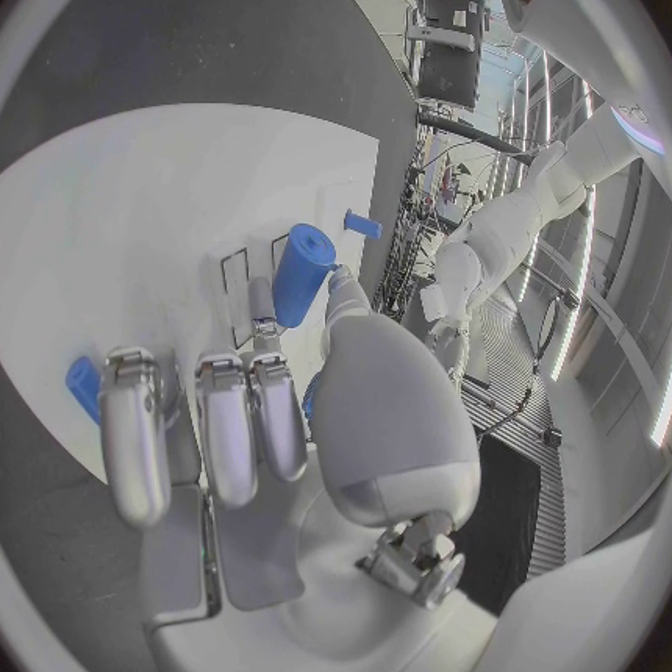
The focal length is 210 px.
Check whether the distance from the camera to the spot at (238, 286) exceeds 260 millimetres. No.
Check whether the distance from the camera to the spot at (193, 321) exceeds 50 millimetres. Yes.
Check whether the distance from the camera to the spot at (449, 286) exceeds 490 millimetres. No.
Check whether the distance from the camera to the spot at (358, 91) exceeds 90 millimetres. Yes.
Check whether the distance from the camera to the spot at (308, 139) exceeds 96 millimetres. Yes.
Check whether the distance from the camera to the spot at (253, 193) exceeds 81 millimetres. Yes.
